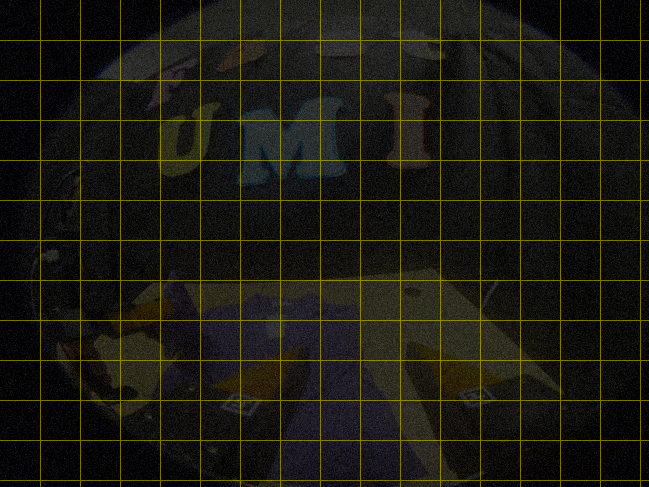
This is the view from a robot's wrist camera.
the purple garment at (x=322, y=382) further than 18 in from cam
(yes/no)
No.

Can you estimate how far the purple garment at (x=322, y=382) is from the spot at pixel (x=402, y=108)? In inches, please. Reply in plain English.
Just about 34.4 in.

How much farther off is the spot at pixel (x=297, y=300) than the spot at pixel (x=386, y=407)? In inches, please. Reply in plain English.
13.4 in behind.

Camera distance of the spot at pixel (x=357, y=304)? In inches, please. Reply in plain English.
Approximately 23.1 in.

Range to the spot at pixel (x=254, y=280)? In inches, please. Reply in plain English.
It's roughly 30.5 in from the lens.

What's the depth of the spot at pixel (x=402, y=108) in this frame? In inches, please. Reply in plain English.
23.1 in.

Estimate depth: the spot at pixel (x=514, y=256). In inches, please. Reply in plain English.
About 22.8 in from the camera.

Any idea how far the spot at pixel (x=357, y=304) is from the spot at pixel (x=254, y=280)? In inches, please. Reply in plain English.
Just about 15.6 in.

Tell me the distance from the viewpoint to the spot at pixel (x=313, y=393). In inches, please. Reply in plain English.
About 11.3 in.

